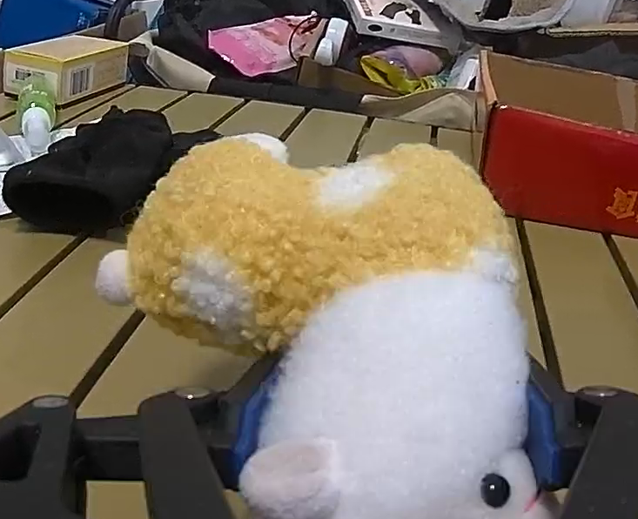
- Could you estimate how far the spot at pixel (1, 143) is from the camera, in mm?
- 427 mm
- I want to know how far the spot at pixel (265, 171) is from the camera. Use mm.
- 158 mm
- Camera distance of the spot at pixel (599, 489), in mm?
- 71 mm
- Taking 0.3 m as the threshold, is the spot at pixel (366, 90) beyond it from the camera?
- yep
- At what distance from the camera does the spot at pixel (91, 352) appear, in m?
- 0.251 m
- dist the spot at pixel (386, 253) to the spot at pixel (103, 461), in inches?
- 2.8 in
